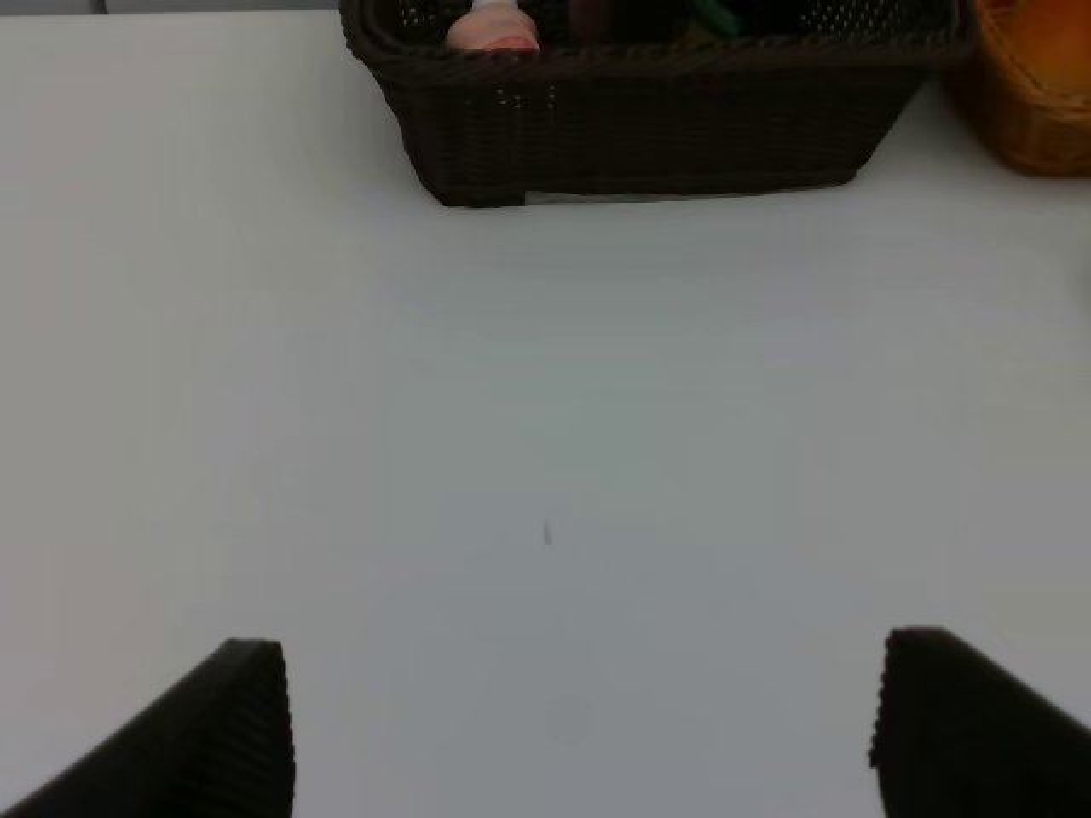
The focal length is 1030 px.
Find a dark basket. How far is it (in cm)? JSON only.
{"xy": [631, 126], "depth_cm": 51.1}
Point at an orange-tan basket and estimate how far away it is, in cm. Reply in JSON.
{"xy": [1033, 86], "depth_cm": 55.4}
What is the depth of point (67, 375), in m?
0.475
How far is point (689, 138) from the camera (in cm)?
52.3
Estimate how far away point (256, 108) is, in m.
0.605
